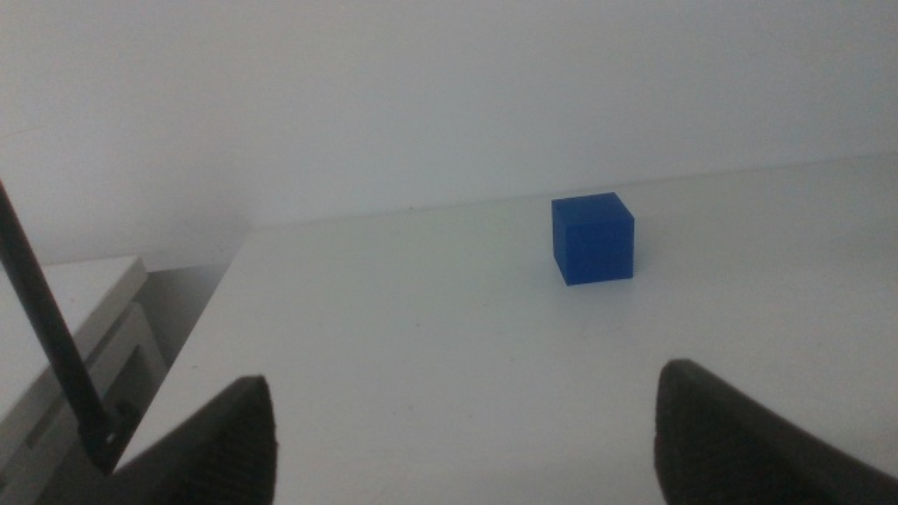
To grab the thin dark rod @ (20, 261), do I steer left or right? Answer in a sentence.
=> The lateral correction needed for the thin dark rod @ (20, 261) is to the left.
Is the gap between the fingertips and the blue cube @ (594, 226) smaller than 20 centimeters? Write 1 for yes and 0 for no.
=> 0
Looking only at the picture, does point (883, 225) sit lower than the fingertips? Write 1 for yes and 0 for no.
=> 0.
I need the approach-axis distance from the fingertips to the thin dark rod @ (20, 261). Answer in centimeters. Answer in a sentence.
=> The thin dark rod @ (20, 261) lies ahead of the gripper tips, along the gripper axis, by 29.4 centimeters.
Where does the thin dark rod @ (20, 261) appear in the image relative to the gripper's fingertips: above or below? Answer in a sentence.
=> The thin dark rod @ (20, 261) appears above the gripper's fingertips in the image.
